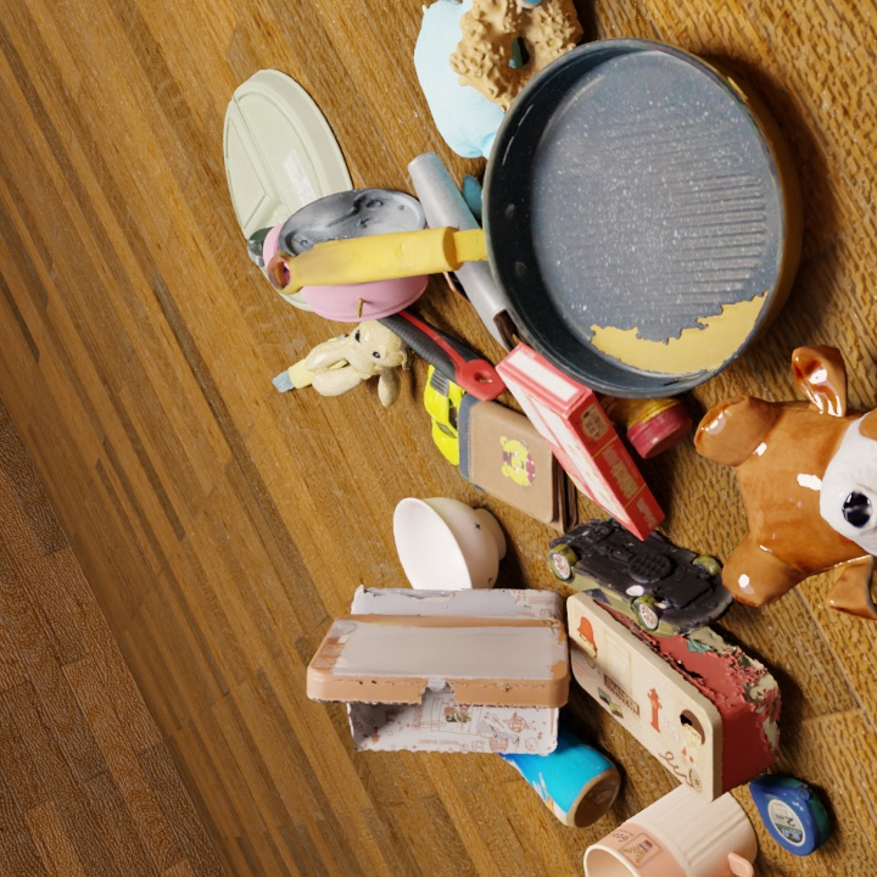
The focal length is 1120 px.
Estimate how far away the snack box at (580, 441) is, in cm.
74.7
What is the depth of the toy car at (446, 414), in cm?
94.5
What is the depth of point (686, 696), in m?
0.753
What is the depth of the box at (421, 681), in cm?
86.9
